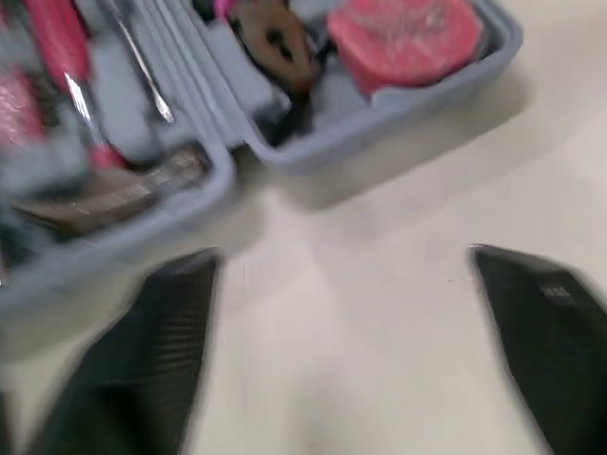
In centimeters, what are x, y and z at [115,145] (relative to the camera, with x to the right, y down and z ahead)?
(-7.9, -3.4, 17.2)

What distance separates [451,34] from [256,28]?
0.083m

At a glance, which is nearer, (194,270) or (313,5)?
(194,270)

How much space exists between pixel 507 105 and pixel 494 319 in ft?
0.348

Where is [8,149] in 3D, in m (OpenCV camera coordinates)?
(-0.130, -0.035, 0.180)

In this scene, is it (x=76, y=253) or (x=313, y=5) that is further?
(x=313, y=5)

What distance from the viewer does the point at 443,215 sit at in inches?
6.02

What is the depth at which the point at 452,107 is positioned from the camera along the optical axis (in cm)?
16.4

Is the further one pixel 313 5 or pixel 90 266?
pixel 313 5

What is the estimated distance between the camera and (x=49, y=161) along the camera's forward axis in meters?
0.172

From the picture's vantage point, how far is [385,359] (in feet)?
0.461

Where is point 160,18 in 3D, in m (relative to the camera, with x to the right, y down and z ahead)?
(-0.067, -0.098, 0.190)

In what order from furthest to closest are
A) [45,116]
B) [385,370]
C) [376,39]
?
[45,116] > [376,39] > [385,370]

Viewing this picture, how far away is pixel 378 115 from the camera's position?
0.156m

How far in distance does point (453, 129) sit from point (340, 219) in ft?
0.194

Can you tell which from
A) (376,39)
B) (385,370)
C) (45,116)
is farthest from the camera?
(45,116)

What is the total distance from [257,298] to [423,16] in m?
0.130

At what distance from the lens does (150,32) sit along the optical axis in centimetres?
18.9

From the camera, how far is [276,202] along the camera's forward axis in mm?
164

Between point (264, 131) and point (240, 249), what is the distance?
4.9 cm

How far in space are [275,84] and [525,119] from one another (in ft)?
0.338

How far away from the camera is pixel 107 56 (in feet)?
0.629

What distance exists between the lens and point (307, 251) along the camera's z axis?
157 millimetres
